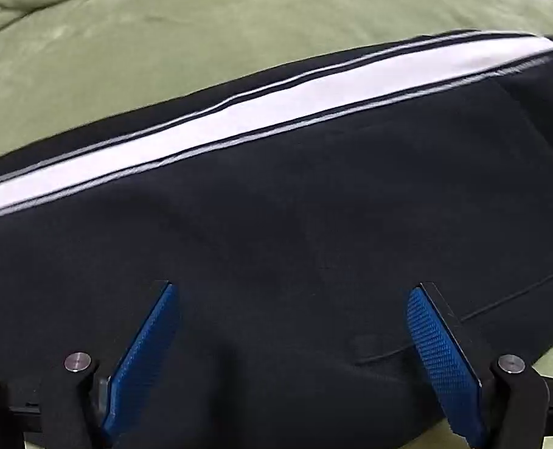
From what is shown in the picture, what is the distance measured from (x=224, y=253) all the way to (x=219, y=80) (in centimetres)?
19.4

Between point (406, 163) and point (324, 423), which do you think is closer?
point (324, 423)

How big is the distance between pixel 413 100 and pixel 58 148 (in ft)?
0.931

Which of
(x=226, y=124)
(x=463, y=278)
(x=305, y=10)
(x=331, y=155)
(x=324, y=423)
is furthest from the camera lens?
(x=305, y=10)

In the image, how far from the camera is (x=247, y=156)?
0.801 ft

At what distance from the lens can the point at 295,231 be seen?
0.210 meters

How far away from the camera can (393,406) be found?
5.78 inches

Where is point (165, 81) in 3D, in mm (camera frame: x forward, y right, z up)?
(344, -112, 140)

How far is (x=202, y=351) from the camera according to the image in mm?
177

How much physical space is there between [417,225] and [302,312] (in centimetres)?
7.8

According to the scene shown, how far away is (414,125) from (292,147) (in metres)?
0.082

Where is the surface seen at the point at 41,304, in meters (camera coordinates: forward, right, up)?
(0.208, -0.154, -0.056)

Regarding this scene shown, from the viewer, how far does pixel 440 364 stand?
8.6 cm

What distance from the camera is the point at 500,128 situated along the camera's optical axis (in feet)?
0.689

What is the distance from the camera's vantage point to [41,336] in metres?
0.193

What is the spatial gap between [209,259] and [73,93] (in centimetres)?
29.9

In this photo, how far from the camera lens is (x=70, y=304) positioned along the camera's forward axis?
0.208 metres

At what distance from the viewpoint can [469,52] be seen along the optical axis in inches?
9.19

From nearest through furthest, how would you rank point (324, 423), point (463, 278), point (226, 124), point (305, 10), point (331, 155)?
point (324, 423)
point (463, 278)
point (331, 155)
point (226, 124)
point (305, 10)

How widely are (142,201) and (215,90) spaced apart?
10.7 cm

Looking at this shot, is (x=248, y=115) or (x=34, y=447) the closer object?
(x=34, y=447)

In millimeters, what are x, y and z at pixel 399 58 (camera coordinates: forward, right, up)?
(251, 92, 124)

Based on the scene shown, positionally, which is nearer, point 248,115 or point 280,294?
point 280,294
